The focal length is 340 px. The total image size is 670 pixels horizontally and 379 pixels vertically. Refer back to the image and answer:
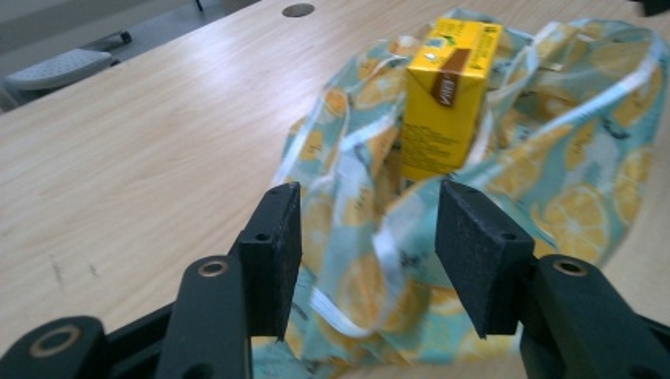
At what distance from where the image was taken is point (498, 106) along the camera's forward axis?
22.6 centimetres

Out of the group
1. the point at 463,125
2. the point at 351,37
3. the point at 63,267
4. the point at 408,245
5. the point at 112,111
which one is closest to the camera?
the point at 408,245

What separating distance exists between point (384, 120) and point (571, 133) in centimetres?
10.1

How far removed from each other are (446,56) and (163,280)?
228 millimetres

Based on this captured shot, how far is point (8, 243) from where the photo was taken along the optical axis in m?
0.270

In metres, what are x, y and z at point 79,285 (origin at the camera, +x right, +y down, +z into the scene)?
(-0.179, 0.067, 0.238)

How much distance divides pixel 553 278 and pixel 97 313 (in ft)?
0.857

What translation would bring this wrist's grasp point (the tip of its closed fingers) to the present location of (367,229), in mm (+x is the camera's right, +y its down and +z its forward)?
(6, 12, 54)

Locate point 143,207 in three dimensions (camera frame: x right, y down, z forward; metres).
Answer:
(-0.158, 0.015, 0.281)

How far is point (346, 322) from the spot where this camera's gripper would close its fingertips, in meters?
0.073

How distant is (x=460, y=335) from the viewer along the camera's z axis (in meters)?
0.169

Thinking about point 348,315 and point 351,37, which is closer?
point 348,315

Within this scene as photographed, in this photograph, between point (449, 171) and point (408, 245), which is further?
point (449, 171)

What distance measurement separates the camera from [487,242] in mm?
76

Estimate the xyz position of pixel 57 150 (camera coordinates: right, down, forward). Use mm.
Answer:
(-280, -39, 343)

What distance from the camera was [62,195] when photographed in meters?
0.300

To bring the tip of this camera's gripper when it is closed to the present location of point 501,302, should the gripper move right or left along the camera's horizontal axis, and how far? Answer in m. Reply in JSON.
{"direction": "right", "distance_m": 0.027}

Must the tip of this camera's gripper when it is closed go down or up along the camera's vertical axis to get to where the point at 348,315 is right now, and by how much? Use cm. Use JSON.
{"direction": "down", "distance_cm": 5.2}

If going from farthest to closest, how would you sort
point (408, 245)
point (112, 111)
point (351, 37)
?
point (351, 37)
point (112, 111)
point (408, 245)

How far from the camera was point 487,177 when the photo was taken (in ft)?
0.567

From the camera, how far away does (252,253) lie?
0.073m

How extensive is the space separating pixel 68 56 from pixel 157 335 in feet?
6.523

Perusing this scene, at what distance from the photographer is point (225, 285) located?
0.209 feet

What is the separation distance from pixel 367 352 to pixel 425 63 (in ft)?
0.505

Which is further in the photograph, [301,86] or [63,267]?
[301,86]

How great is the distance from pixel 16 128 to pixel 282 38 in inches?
12.67

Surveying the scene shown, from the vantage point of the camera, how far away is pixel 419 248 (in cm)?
15.1
